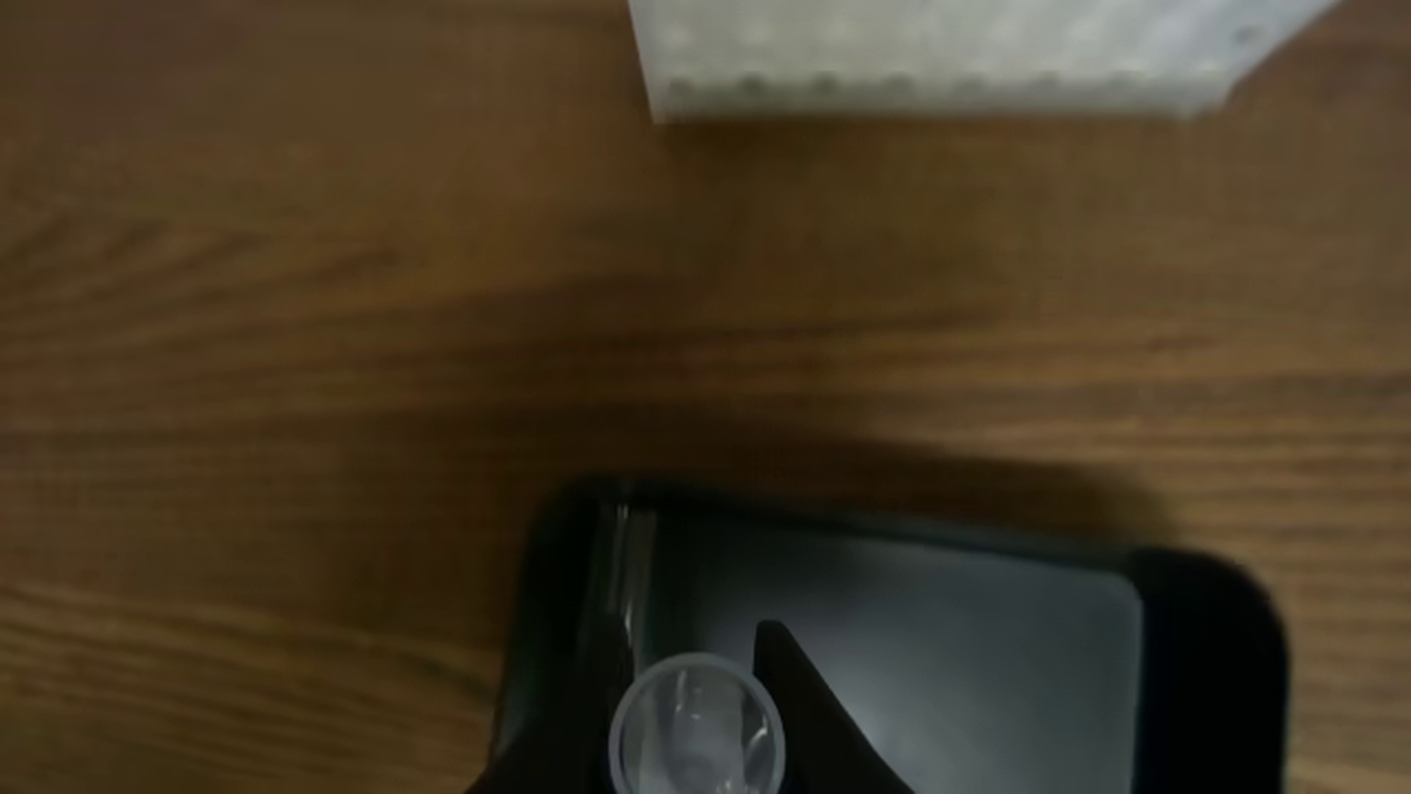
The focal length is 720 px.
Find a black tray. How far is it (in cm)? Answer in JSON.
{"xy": [1054, 664], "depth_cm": 20.8}
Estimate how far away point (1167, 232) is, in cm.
22.8
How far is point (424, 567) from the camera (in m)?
0.223
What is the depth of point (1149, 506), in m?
0.216
